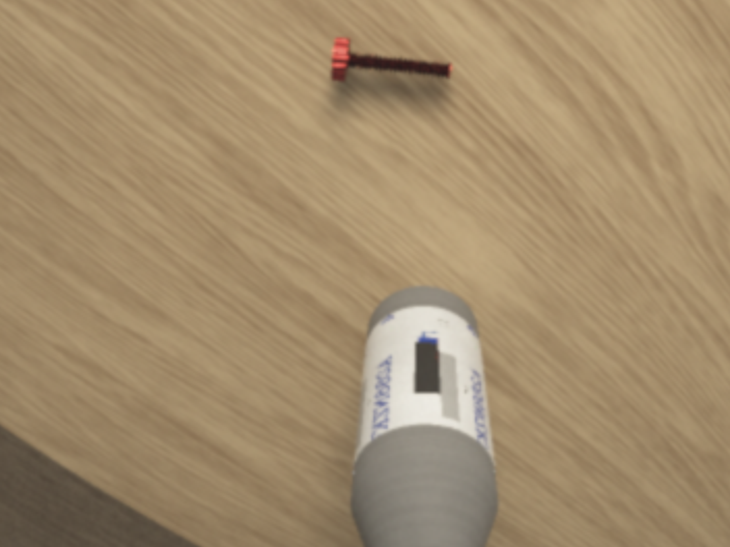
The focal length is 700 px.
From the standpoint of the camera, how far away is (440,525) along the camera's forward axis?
0.171 meters

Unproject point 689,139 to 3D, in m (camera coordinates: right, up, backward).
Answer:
(0.113, 0.051, -0.227)

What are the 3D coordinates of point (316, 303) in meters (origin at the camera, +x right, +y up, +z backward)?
(-0.019, -0.012, -0.272)

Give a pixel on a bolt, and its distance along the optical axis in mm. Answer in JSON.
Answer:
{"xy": [380, 63], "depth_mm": 215}

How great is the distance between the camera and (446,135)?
0.235 meters

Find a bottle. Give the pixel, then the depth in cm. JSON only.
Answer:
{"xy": [424, 471], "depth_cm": 18.1}

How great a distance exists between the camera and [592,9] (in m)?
0.209

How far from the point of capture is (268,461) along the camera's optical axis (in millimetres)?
316

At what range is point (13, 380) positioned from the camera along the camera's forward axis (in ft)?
0.990

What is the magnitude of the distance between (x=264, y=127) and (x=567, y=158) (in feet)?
0.345

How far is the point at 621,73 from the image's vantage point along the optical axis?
8.60 inches

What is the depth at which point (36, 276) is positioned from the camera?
27.3 centimetres

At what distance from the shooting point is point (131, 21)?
22.1cm
